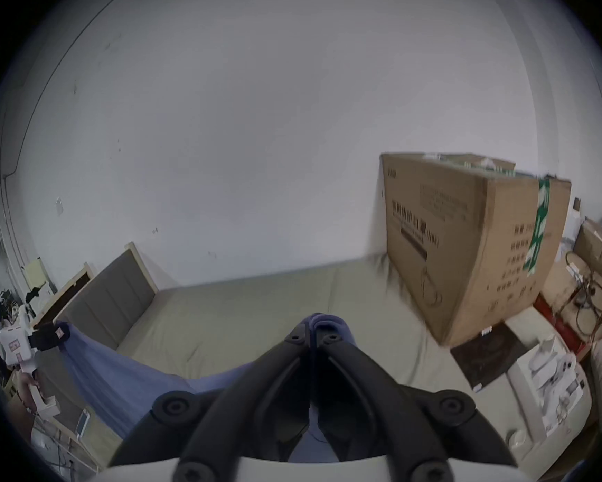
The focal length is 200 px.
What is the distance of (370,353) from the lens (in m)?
0.502

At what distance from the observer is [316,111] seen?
2.331ft

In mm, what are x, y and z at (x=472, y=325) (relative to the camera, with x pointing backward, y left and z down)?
(-388, -496, 244)

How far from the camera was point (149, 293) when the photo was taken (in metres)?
1.039

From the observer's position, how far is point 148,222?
0.932 meters

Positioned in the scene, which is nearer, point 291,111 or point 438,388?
point 438,388

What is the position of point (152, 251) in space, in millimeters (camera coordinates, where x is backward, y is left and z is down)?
(-1017, 939, 60)

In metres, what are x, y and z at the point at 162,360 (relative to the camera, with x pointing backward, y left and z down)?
(-0.584, 0.582, 0.485)

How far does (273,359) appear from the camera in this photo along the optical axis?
0.072 metres

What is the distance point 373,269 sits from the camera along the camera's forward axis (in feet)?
2.848

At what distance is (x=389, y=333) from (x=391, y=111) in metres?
0.894

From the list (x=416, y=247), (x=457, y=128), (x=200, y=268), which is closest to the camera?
(x=416, y=247)

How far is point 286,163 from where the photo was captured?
2.667 feet

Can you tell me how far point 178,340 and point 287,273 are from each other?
2.050 feet

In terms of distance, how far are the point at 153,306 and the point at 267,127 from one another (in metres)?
1.194

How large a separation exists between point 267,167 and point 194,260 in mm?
673

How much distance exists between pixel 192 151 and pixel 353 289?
37.97 inches

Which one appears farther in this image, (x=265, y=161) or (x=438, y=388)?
(x=265, y=161)

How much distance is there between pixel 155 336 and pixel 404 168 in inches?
51.03

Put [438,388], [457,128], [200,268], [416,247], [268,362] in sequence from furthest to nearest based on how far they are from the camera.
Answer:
[200,268]
[457,128]
[416,247]
[438,388]
[268,362]

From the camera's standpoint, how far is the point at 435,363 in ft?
1.305

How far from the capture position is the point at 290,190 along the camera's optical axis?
2.836ft

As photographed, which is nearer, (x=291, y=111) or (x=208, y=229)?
(x=291, y=111)
